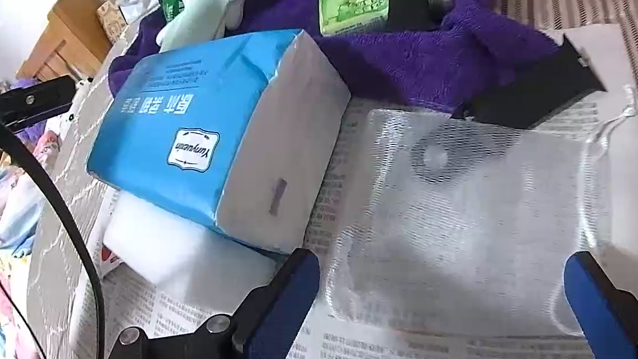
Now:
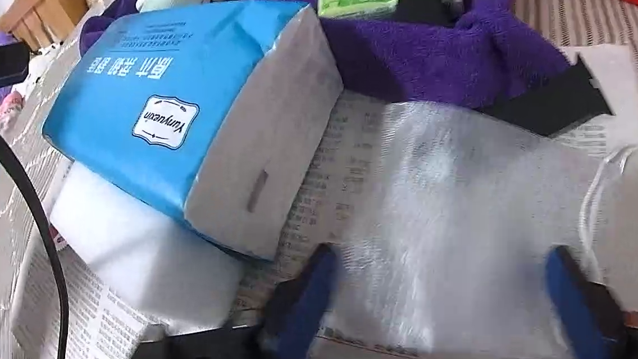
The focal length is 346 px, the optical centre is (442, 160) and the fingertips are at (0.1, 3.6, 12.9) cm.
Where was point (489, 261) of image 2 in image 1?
[489, 245]
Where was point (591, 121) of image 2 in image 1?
[584, 99]
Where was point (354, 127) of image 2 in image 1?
[362, 130]
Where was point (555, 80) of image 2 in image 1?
[543, 64]
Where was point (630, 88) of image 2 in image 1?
[623, 63]
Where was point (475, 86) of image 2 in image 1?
[465, 81]
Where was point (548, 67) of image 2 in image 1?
[534, 54]
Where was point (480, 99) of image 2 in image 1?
[471, 91]
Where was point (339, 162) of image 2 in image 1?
[352, 163]
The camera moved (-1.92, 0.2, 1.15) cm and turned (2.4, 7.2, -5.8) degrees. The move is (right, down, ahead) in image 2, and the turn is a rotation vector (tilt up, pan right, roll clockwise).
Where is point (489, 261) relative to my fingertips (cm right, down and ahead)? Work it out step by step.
In image 1: (489, 245)
Lens distortion: small
Corrected for the turn = (489, 245) rotated by (-2.4, -7.2, 5.8) degrees = (436, 262)
Disparity in x = 436 − 489 = -53 px
Pixels from centre = 436 − 442 = -6 px
Depth = (focal length × move right − pixels from centre × move ahead) ÷ disparity = (346 × (-1.92) − (-6) × 1.15) ÷ (-53) = (-664.32 − (-6.9)) ÷ (-53) = -657.42 ÷ (-53) = 12.4 cm
Right of the camera = (x − centre x) × depth ÷ focal length = (489 − 442) × 12.4 ÷ 346 = 1.7 cm
Down from the camera = (y − centre y) × depth ÷ focal length = (261 − 160) × 12.4 ÷ 346 = 3.6 cm
From the fingertips = (right, down, depth) − fingertips = (1.7, 3.6, 12.4) − (0.1, 3.6, 12.9) = (1.6, 0.0, -0.5) cm
Between the fingers? yes
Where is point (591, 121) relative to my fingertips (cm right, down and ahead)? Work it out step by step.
In image 1: (584, 99)
Lens distortion: small
Corrected for the turn = (584, 99) rotated by (-2.4, -7.2, 5.8) degrees = (539, 128)
Disparity in x = 539 − 591 = -52 px
Pixels from centre = 539 − 442 = 97 px
Depth = (focal length × move right − pixels from centre × move ahead) ÷ disparity = (346 × (-1.92) − 97 × 1.15) ÷ (-52) = (-664.32 − 111.55) ÷ (-52) = -775.87 ÷ (-52) = 14.9 cm
Right of the camera ≈ 6.9 cm
Down from the camera ≈ -1.8 cm
From the fingertips = (right, down, depth) − fingertips = (6.9, -1.8, 14.9) − (0.1, 3.6, 12.9) = (6.8, -5.4, 2.0) cm
Between the fingers? no
